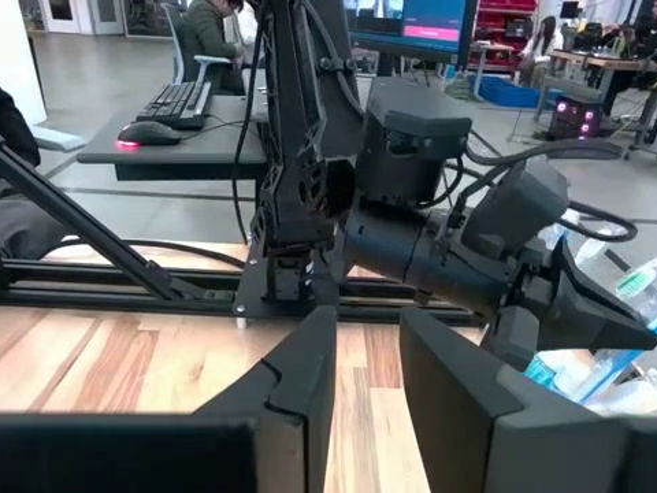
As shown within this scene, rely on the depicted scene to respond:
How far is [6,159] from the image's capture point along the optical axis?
0.449 meters

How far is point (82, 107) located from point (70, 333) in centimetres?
383.5

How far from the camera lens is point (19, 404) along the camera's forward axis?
409mm

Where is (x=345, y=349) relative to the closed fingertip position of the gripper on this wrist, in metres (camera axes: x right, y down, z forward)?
(0.009, 0.099, 0.396)

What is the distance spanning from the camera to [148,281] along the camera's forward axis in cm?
51.8

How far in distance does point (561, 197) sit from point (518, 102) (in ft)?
18.882

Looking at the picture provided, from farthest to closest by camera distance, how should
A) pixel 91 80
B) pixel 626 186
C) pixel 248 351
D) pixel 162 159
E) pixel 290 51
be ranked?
pixel 91 80, pixel 626 186, pixel 162 159, pixel 248 351, pixel 290 51

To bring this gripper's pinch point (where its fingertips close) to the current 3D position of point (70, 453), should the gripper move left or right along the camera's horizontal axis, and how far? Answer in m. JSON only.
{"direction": "left", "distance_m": 0.030}

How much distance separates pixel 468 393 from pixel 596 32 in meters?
5.330

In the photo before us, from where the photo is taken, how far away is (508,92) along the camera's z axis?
536.0cm

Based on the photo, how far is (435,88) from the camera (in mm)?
283

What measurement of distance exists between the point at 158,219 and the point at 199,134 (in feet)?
5.684

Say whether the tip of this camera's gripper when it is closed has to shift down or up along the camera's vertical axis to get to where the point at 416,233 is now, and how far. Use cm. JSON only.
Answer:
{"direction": "up", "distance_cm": 2.7}

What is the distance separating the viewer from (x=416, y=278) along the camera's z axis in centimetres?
30.0

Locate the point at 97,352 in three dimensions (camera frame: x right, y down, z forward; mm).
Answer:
(-249, 115, 476)

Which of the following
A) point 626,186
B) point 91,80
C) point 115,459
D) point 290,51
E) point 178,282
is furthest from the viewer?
point 91,80

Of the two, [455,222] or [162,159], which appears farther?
[162,159]

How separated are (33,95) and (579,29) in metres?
5.042

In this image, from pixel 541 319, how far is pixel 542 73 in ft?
18.184

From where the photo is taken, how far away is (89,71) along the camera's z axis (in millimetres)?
4758

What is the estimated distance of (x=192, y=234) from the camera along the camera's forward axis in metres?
2.440

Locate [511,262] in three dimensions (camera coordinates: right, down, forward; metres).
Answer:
(0.114, 0.010, 0.277)

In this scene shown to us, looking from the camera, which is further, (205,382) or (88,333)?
(88,333)

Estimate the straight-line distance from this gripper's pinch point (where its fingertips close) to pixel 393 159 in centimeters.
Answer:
17.0

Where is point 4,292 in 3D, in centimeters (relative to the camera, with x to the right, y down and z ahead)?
(-39.3, 5.6, 53.1)

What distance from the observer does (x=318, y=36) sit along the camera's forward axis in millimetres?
361
